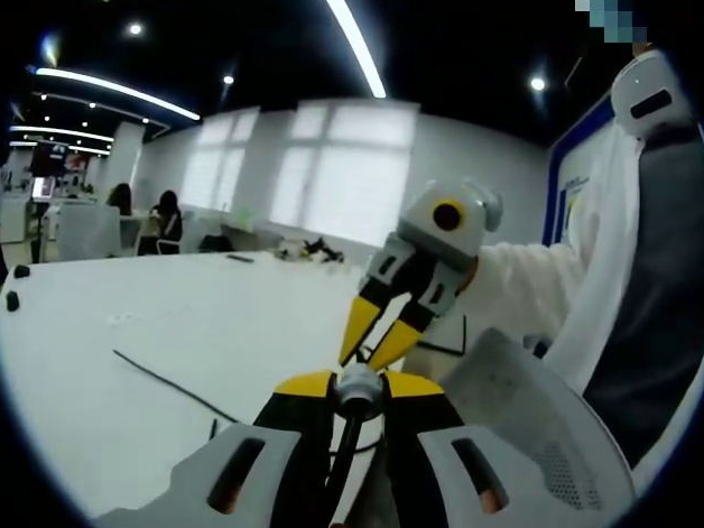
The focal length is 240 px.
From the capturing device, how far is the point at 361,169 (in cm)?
227.0

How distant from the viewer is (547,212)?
68.83 inches

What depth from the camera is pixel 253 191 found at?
2.583 metres

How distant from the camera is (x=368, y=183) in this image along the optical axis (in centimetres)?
226.5

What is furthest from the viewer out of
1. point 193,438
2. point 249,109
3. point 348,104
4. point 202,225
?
point 249,109

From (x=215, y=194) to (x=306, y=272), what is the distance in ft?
7.569

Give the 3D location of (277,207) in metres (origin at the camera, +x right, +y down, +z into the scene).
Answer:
(-0.837, -0.630, 2.525)

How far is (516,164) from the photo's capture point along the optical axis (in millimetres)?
1830

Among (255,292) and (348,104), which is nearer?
(255,292)

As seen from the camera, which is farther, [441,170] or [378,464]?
[441,170]

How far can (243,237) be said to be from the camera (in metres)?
2.203

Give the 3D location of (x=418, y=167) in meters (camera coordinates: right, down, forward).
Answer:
(0.646, -0.942, 2.117)

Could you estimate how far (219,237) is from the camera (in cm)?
143.8

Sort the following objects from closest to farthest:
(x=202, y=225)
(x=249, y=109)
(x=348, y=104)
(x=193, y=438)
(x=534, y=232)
(x=193, y=438) → (x=202, y=225) → (x=534, y=232) → (x=348, y=104) → (x=249, y=109)

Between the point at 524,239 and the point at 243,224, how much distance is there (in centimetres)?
294.3

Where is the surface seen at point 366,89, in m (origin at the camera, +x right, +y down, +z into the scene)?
(0.150, -1.991, 2.165)

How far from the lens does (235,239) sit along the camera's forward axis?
221.5cm

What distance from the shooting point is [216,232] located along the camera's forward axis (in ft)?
5.214

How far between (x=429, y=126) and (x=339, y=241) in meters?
1.542

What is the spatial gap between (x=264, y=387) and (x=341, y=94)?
2.870 m

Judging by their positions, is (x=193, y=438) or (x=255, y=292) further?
(x=255, y=292)

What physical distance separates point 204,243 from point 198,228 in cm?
23.7

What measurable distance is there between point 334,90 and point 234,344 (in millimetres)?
2847
